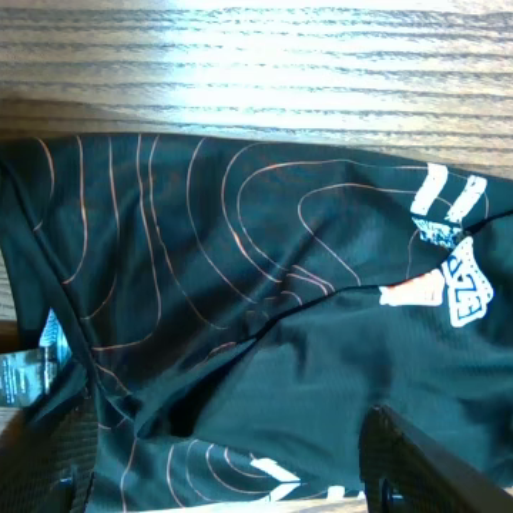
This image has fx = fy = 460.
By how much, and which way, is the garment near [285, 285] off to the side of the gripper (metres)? Right 0.021 meters
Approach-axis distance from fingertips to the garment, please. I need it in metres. 0.087 meters
